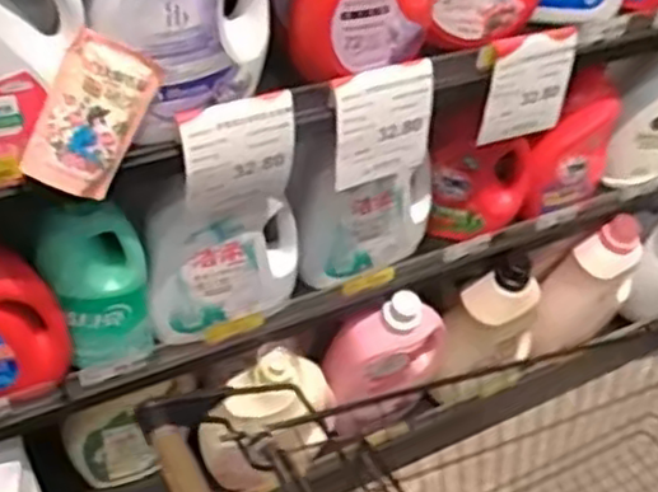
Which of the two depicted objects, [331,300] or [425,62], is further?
[331,300]

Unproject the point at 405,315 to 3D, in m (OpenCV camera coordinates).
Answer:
(0.116, 0.106, 1.319)

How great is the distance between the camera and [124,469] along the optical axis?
140.8cm

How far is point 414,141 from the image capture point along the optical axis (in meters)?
1.100

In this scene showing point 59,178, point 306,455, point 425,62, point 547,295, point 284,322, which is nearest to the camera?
point 59,178

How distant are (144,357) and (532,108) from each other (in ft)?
2.055

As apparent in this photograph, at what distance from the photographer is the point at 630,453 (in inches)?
46.71

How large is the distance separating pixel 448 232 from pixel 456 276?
121mm

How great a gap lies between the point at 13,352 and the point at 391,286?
558mm

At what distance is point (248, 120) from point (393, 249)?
40.0 centimetres

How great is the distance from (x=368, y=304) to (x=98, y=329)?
0.423 meters

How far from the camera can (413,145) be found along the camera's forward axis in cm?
110.4

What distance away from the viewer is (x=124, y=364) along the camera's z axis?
115.2cm

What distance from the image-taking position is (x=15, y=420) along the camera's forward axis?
1120 mm

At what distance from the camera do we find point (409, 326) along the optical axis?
4.356ft

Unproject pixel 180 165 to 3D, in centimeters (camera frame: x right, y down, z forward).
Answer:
(-16.6, -9.0, 97.3)

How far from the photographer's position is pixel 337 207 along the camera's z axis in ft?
3.986

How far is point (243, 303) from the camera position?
1203 mm

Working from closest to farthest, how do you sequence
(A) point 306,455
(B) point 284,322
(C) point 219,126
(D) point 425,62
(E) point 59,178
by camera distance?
1. (E) point 59,178
2. (C) point 219,126
3. (D) point 425,62
4. (B) point 284,322
5. (A) point 306,455

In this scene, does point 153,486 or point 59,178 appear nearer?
point 59,178

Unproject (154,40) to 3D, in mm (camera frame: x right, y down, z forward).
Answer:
(-177, -210, 885)

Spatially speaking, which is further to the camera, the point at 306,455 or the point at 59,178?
the point at 306,455

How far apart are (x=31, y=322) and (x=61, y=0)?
16.27 inches
